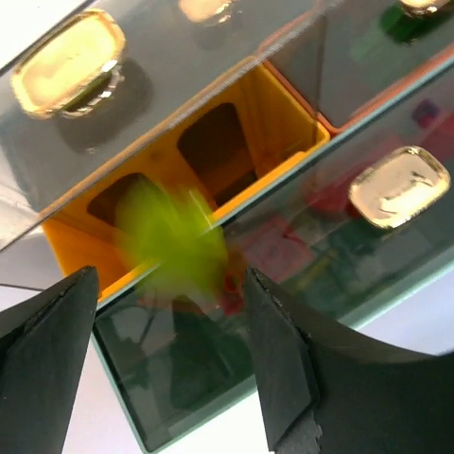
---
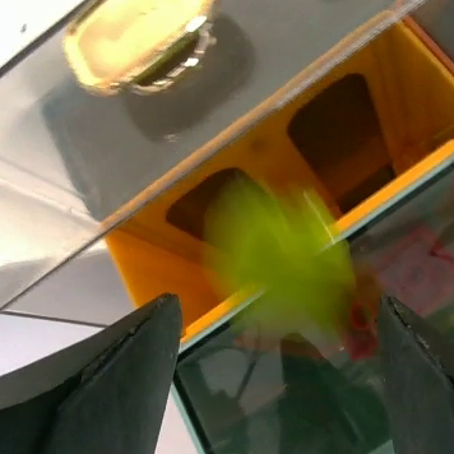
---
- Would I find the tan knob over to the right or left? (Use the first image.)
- Left.
